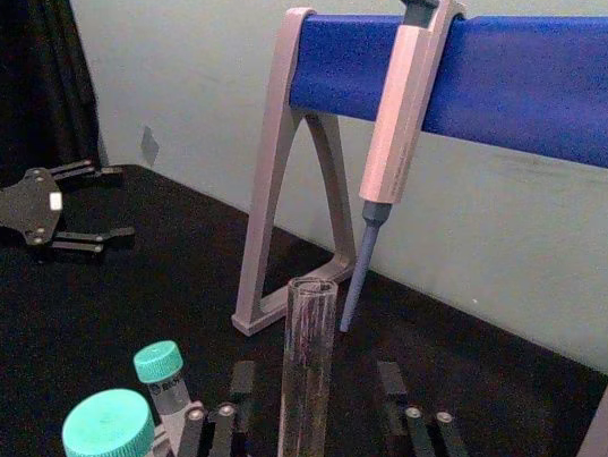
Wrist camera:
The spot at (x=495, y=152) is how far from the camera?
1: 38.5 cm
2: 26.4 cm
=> 1
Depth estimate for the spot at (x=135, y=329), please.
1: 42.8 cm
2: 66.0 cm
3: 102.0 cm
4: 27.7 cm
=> 1
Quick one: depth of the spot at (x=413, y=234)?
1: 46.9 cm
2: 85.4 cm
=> 1
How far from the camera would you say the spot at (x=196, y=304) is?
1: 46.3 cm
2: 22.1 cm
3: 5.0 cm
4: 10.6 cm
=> 1
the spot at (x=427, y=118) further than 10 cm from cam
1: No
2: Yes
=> 2
